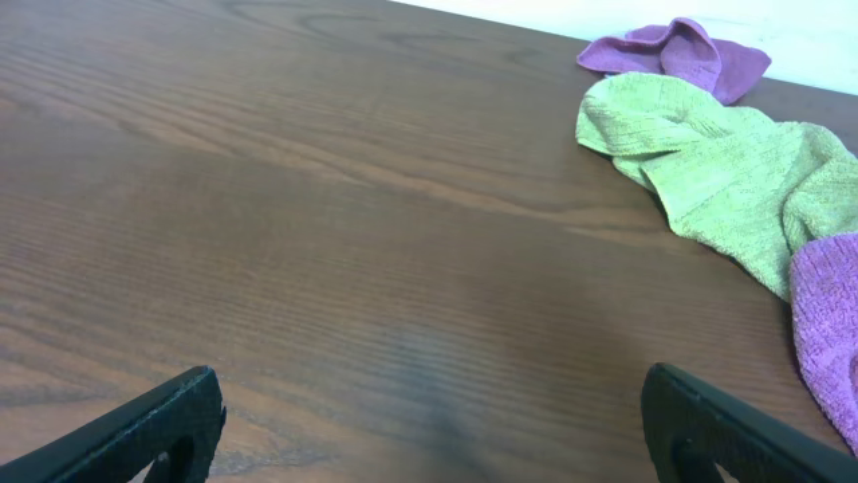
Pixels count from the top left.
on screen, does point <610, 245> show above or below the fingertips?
Point <610, 245> appears above the fingertips in the image.
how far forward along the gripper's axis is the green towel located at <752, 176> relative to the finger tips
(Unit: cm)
Around 23.5 cm to go.
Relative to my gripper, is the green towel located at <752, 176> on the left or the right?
Right for the green towel located at <752, 176>.
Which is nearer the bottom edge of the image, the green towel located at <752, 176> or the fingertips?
The fingertips are nearer the bottom of the image than the green towel located at <752, 176>.
